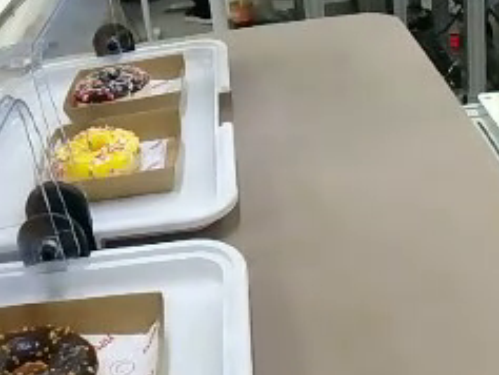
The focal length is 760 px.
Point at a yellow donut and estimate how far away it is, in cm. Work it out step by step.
Position in the image: (97, 150)
Opposite edges: (54, 156), (140, 148)
Size in the image = √((140 - 54)² + (156 - 148)²) = 86 px
True size ≈ 8.7 cm
Depth = focal length · true size / size in the image = 760 · 8.7 / 86 = 76.9 cm
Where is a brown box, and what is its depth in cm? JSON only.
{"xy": [127, 312], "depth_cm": 55.1}
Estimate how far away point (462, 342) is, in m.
0.50
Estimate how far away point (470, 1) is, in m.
2.42
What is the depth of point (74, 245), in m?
0.60
